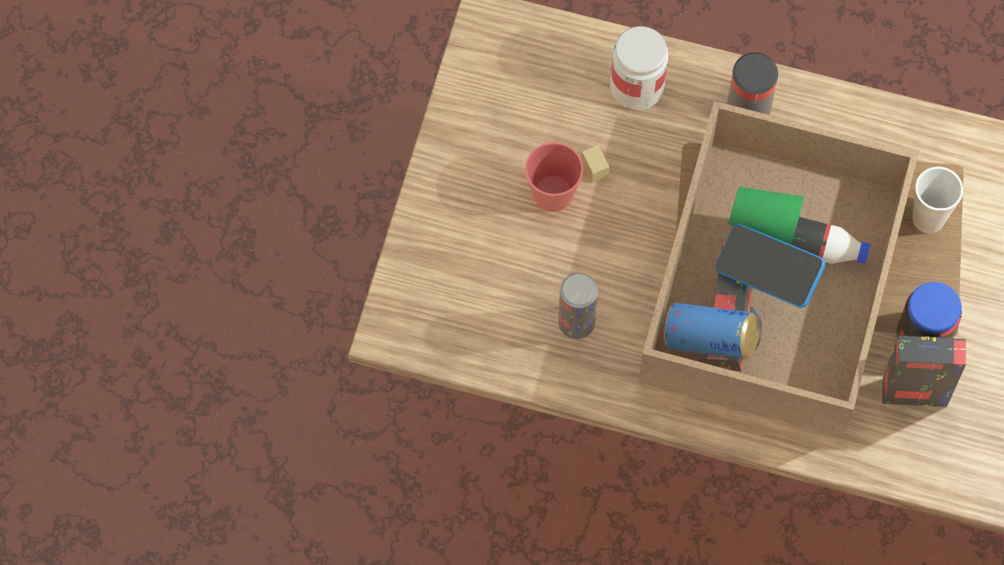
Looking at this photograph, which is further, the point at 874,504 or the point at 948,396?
the point at 874,504

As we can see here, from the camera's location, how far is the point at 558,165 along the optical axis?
13.590 feet

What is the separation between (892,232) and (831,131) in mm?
175

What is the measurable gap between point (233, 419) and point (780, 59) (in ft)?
3.800

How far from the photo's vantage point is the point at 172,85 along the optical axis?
5.019 metres

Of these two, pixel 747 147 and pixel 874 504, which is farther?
pixel 874 504

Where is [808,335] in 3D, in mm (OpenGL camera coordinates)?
(438, -76, -4078)

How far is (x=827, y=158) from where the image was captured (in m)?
4.132

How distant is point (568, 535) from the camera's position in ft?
15.490

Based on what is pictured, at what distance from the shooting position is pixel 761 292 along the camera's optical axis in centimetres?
410.2

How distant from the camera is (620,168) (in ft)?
13.701

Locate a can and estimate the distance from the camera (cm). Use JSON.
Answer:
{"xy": [577, 305], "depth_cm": 395.6}

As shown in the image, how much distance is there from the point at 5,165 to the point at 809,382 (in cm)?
162.7

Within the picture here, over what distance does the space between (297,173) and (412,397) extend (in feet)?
1.512

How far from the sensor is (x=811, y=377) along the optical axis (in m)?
4.055

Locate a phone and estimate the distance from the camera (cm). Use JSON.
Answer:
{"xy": [769, 265], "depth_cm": 398.1}

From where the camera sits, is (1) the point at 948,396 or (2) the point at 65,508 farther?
(2) the point at 65,508

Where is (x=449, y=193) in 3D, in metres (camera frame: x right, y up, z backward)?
(-0.077, 0.130, -4.161)

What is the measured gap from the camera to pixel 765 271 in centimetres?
398.2
